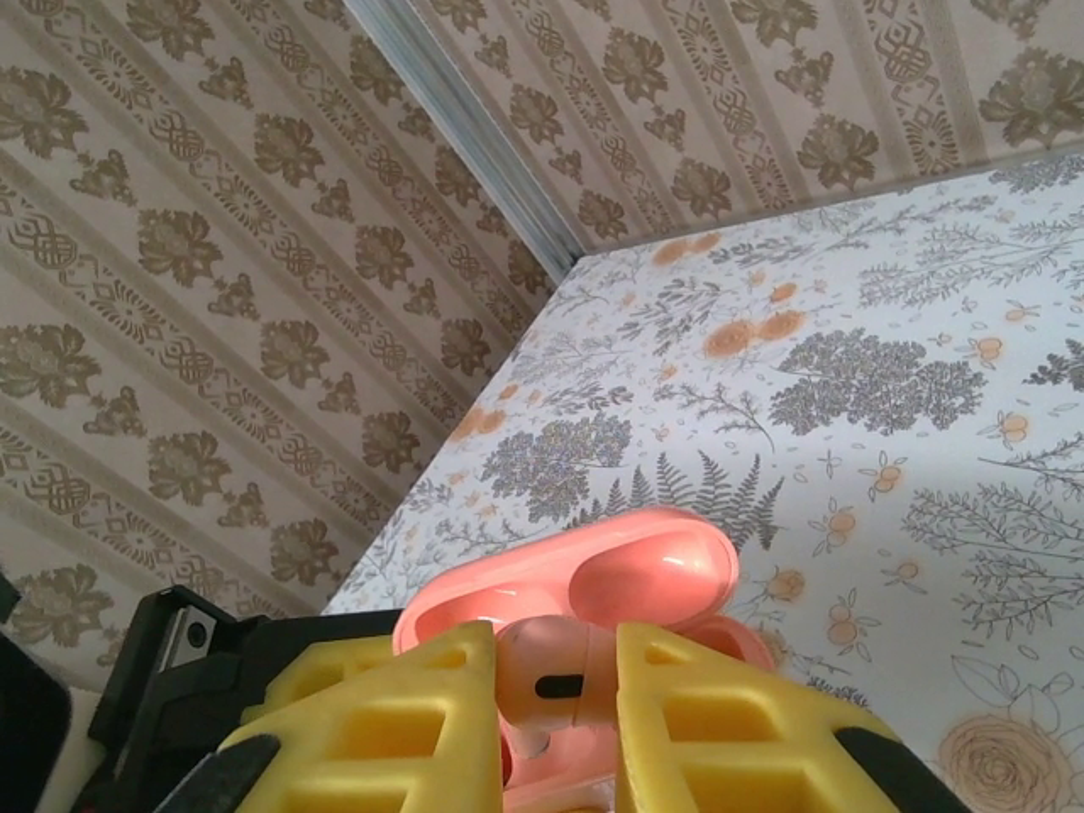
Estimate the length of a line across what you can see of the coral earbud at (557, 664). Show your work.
True span ≈ 1.4 cm
Opposite edges: (557, 617), (557, 729)
Span in pixels = 729 - 617 = 112 px
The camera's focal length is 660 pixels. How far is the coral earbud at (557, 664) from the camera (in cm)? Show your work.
Distance = focal length · true span / span in pixels = 660 · 1.4 / 112 = 8.2 cm
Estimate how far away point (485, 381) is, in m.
0.789
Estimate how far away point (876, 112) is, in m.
0.515
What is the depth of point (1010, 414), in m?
0.330
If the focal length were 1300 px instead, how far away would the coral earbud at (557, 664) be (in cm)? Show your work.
Distance = focal length · true span / span in pixels = 1300 · 1.4 / 112 = 16.2 cm
